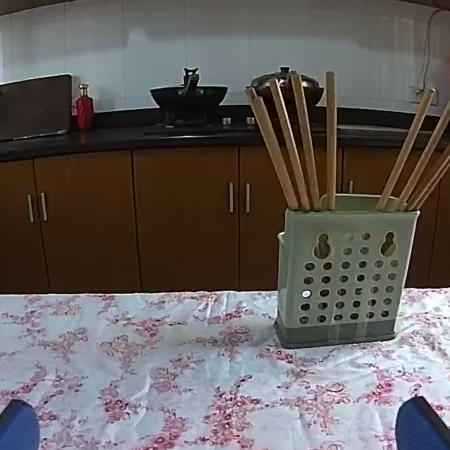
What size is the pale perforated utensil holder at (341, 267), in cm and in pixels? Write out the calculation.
Physical size ≈ 15.1 cm
Opposite edges: (344, 343), (349, 194)
Apparent size = √((349 − 344)² + (343 − 194)²) = 149 px
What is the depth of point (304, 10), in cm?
172.4
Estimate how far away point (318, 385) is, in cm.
36.8
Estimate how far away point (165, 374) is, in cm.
38.8
